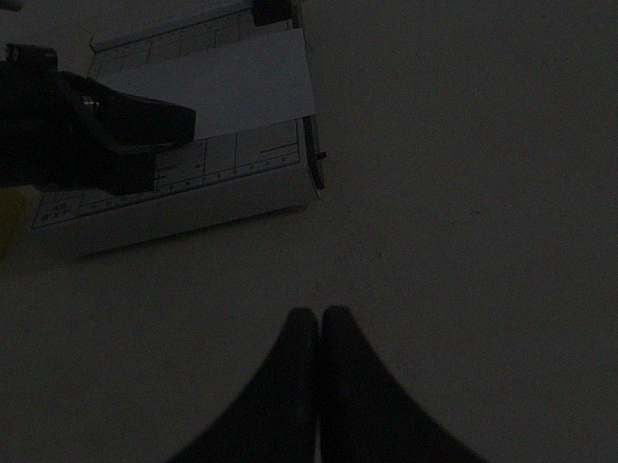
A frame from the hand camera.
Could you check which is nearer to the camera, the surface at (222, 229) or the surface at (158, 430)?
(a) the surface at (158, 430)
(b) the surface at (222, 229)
(a) the surface at (158, 430)

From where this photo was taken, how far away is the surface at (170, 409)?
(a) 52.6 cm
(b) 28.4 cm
(b) 28.4 cm

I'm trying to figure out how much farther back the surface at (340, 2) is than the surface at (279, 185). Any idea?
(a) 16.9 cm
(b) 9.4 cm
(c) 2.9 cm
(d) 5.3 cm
(a) 16.9 cm

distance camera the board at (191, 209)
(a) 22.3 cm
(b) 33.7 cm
(b) 33.7 cm

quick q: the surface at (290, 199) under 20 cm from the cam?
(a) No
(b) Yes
(a) No

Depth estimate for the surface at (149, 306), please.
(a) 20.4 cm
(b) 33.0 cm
(b) 33.0 cm

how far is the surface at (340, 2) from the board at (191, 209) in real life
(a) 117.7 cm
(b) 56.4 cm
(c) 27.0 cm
(c) 27.0 cm

